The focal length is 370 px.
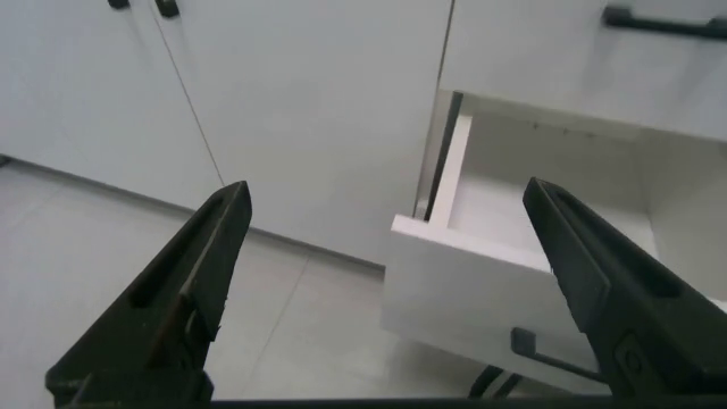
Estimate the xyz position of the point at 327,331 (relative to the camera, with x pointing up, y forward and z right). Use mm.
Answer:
(-254, 759, -65)

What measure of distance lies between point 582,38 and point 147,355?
0.410m

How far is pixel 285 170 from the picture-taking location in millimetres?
622

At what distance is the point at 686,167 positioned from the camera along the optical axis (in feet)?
1.565

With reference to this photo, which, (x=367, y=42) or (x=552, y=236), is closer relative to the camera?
(x=552, y=236)

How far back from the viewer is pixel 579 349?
0.342 m

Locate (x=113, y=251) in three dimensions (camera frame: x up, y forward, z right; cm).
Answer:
(-10.5, 86.8, -57.9)

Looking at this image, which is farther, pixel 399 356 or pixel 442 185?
pixel 399 356

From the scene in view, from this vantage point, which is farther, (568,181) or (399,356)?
(399,356)

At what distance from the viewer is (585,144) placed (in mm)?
617

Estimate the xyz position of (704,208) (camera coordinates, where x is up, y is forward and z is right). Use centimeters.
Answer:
(-0.2, 43.5, 41.2)

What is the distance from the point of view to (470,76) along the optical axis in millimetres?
402

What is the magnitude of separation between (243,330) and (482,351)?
1.709 feet

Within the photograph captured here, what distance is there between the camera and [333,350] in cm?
73.7

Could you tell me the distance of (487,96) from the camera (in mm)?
413

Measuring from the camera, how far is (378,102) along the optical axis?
1.529 feet

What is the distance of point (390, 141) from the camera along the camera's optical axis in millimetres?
508

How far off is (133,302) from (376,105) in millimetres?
425

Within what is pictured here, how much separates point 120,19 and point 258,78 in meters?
0.199

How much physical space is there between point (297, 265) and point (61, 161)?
1.919 ft

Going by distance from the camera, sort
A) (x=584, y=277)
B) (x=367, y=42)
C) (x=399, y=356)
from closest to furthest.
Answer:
(x=584, y=277), (x=367, y=42), (x=399, y=356)

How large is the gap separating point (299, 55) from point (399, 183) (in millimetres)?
228

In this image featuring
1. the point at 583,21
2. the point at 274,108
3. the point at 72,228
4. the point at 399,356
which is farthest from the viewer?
the point at 72,228
